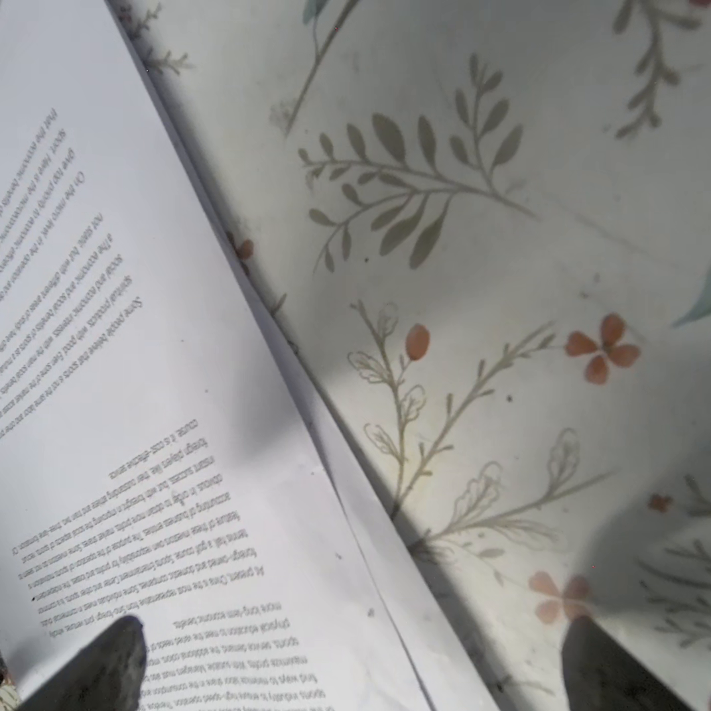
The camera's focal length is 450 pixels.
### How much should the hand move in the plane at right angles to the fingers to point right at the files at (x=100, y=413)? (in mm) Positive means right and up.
(-88, 9)

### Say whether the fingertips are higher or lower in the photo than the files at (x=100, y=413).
lower

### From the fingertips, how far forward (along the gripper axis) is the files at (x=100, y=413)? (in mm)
77

